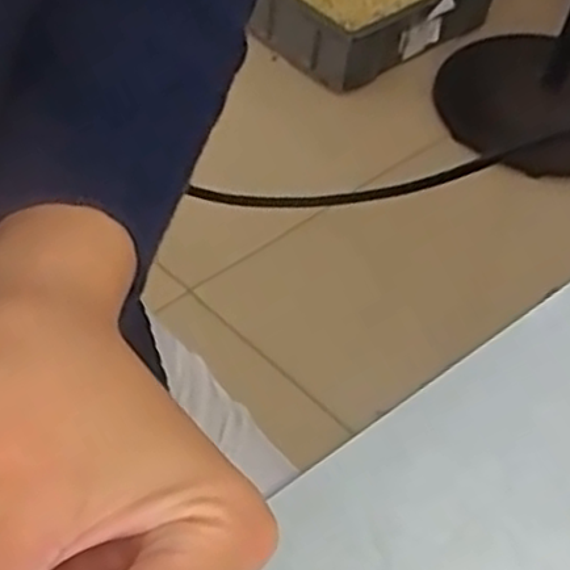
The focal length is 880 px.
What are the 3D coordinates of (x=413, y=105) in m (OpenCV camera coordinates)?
(0.223, -0.308, 1.697)

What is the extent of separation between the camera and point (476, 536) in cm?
22.9

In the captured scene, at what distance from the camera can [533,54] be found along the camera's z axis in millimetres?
1716

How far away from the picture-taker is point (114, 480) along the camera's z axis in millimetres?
162

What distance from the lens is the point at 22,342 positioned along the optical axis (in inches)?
7.05

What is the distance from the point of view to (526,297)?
5.253 feet

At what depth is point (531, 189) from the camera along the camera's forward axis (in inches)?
64.15

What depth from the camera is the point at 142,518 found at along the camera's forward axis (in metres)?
0.157

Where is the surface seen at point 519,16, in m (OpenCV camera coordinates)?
(0.507, -0.571, 2.149)

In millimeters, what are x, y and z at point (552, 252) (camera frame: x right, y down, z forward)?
(455, -44, 1603)

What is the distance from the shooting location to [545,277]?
160.9 cm

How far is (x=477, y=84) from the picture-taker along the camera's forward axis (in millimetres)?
1693

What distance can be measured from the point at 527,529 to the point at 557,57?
1.600 metres
